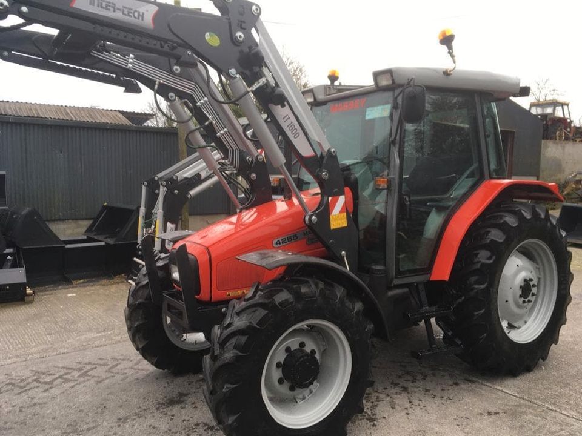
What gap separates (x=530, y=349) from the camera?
377 centimetres

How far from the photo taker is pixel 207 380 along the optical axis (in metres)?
2.54

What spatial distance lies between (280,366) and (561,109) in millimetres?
25851

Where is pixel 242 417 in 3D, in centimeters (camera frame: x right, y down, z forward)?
(-26, 105, 250)

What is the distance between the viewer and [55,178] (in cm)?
981

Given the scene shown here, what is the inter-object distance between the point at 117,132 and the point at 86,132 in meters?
0.64

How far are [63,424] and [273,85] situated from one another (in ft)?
8.42

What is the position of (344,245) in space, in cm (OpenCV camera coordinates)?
(36, 18, 319)

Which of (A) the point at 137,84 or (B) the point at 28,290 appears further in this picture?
(B) the point at 28,290

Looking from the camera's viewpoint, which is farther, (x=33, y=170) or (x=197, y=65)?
(x=33, y=170)

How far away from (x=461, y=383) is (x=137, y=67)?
318 cm

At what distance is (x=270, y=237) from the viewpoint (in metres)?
3.11

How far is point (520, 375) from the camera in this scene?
147 inches

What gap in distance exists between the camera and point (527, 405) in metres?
3.25

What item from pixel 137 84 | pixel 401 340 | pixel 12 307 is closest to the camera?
pixel 137 84

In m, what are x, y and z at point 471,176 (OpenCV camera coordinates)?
(1.45, -0.33, 3.85)

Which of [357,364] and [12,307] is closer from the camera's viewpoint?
[357,364]

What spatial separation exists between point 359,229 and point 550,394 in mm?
1800

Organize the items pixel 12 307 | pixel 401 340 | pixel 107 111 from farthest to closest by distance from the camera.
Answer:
pixel 107 111
pixel 12 307
pixel 401 340

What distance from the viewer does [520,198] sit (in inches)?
164

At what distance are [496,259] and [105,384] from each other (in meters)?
3.12

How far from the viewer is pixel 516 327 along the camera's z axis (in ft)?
12.8

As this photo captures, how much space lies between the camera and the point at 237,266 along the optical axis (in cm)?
302
